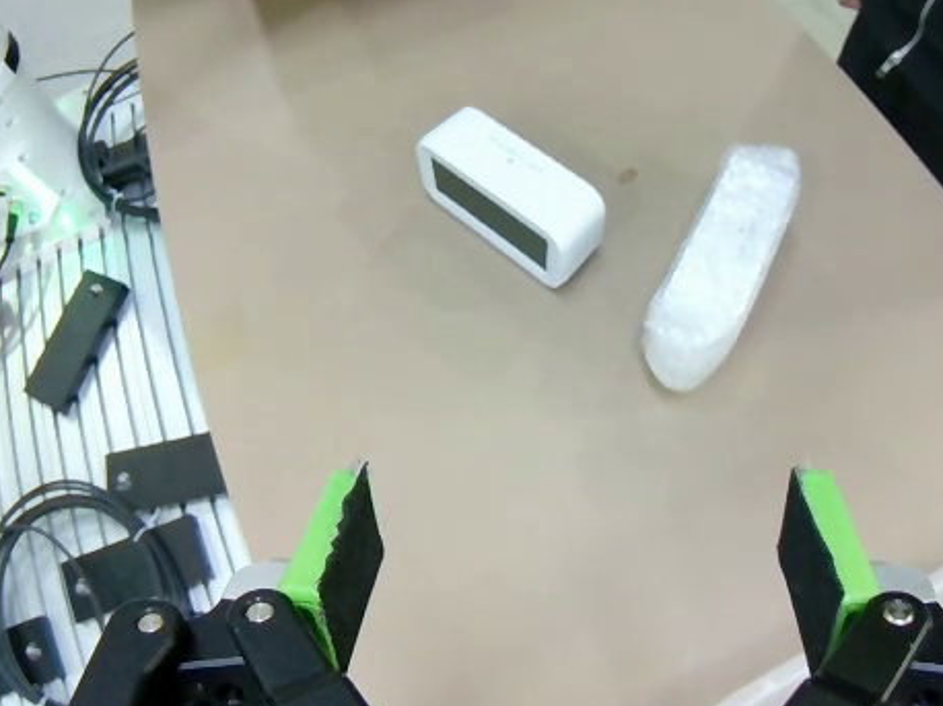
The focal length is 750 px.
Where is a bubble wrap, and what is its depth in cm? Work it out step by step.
Location: (701, 305)
Endpoints: (681, 245), (761, 285)
Apparent size = sqrt((761 - 681)^2 + (285 - 245)^2) = 89 px
True size: about 5.4 cm
Distance = focal length * true size / apparent size = 750 * 5.4 / 89 = 45.5 cm
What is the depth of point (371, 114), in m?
0.607
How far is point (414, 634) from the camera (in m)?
0.411
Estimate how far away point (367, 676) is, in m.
0.398
